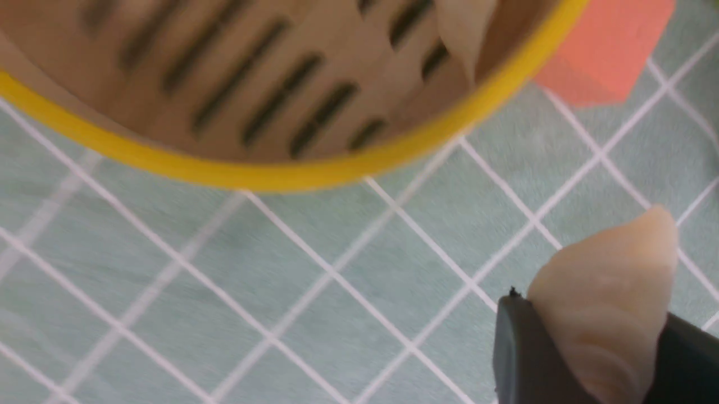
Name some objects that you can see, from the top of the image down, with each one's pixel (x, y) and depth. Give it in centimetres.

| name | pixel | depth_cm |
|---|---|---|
| orange block | [601, 61] | 17.5 |
| yellow rimmed basket | [258, 95] | 17.3 |

